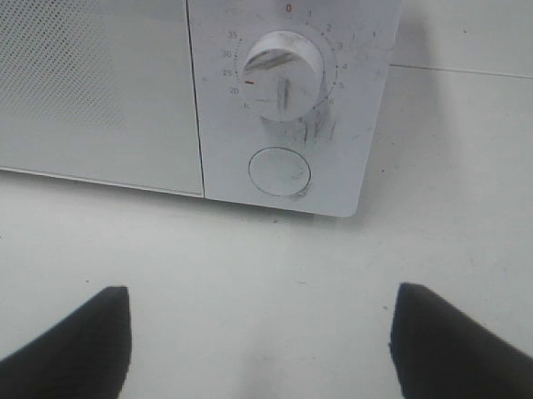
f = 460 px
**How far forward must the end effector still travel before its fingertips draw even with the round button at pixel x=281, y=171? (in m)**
0.145

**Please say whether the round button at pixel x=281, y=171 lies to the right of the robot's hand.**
yes

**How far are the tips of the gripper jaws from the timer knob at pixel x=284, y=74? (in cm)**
11.8

